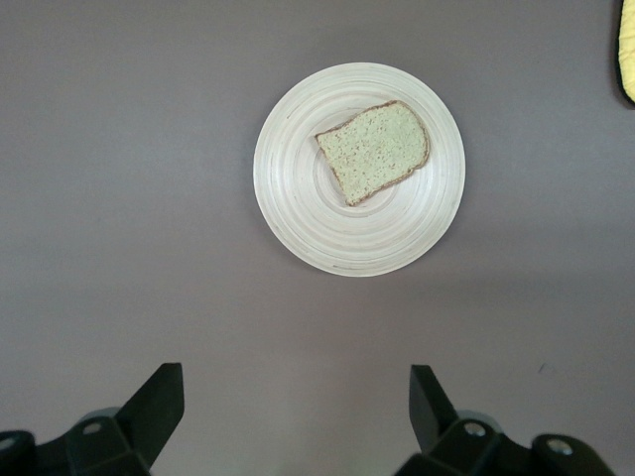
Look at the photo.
distance camera the point at 565,347
(Unit: centimetres) No need to be exact. Reply in plain English. Roughly 61 cm from the viewpoint.
I want to know how far the point at 63,263 is from the camera. (Unit: centimetres) No need to be exact. Reply in plain English. I'd estimate 63 cm.
Can you tell me which is farther away, the point at 517,451 or the point at 147,332? Reply in plain English. The point at 147,332, by depth.
depth check: the point at 585,88 beyond the point at 224,393? No
How far back from the lens is the point at 542,345? (Unit: centimetres) No need to be exact. Reply in plain English. Close to 61 cm.
